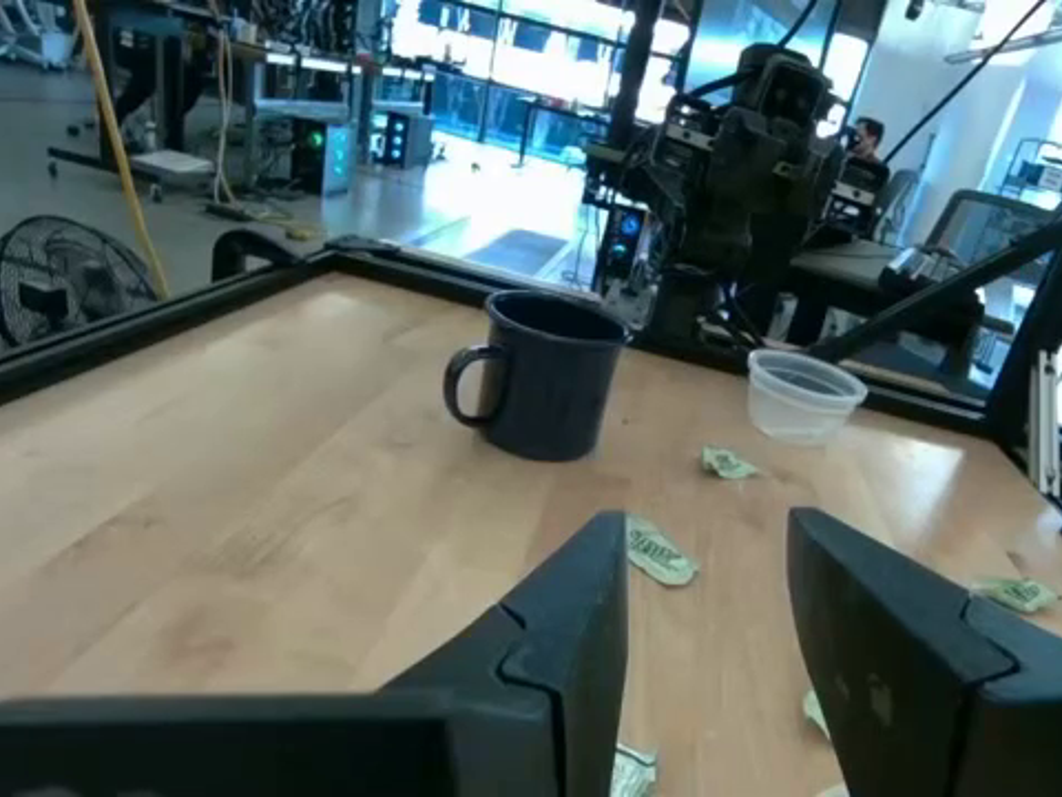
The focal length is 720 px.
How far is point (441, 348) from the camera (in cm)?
63.5
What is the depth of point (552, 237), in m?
4.29
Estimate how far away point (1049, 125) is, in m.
4.05
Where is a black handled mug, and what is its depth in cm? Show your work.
Location: (554, 346)
Endpoints: (461, 351), (607, 395)
Size in the image = sqrt((607 - 461)**2 + (395 - 351)**2) = 152 px
Real size ~ 10.1 cm
Distance = focal length * real size / size in the image = 720 * 10.1 / 152 = 47.8 cm
